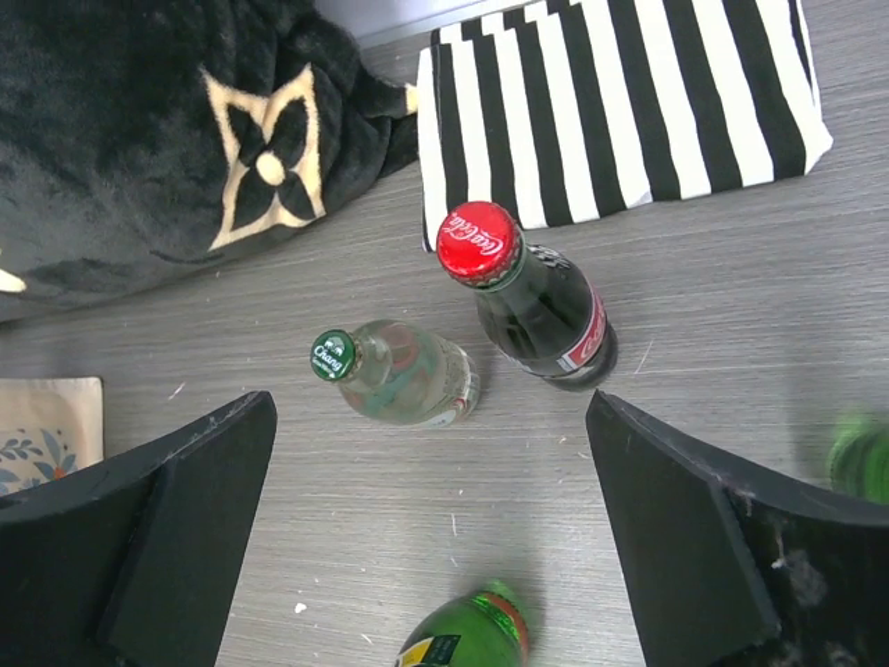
The width across the red cap @ <479, 236> works out to 3 centimeters.
The straight-line distance between the striped cloth @ <570, 111> and the red cap @ <479, 236> is 30 centimeters.
Checking the striped cloth @ <570, 111> against the red cap @ <479, 236>, the one with less depth is the red cap.
Seen from the camera, the cola bottle @ <542, 311> lies at a depth of 22 centimeters.
